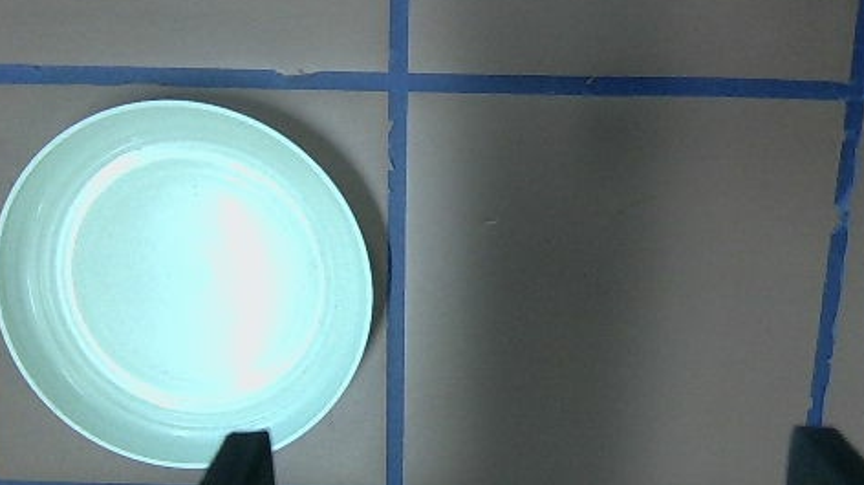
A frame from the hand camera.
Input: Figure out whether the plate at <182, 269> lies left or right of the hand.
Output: left
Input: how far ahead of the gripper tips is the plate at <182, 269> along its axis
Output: 299 millimetres
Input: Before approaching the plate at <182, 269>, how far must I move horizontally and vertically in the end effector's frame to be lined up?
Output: 173 millimetres to the left, then 36 millimetres down
